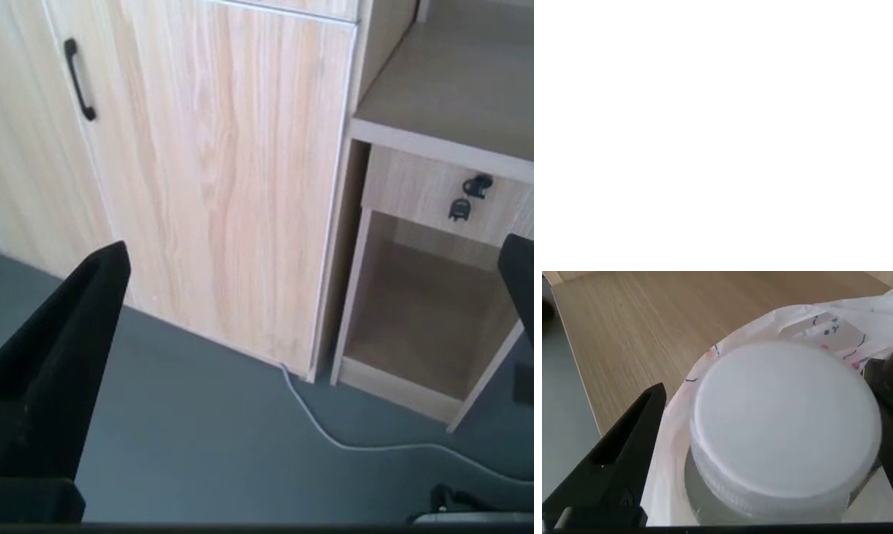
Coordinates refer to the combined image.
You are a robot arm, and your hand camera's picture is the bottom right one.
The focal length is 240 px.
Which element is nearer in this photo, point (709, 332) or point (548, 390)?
point (709, 332)

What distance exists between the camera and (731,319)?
354mm

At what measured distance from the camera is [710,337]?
340 millimetres

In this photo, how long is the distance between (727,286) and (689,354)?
0.157 metres

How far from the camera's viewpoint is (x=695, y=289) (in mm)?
406

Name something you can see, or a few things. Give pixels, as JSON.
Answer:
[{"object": "white-capped bottle", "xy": [784, 424]}]

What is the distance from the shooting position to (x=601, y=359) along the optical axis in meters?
0.345

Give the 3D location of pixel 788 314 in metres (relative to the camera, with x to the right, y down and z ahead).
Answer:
(0.076, -0.094, 0.247)

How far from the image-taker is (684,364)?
0.319m

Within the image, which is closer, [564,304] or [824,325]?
[824,325]

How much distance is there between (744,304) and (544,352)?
1537 millimetres

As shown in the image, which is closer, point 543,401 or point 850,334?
point 850,334

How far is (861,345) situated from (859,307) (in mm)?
42

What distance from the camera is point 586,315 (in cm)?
40.2

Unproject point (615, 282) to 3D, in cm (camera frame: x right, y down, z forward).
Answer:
(-18.1, -21.6, 44.7)

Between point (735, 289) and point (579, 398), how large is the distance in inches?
44.97

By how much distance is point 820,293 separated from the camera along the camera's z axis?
0.359 m

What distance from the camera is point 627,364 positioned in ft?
1.093
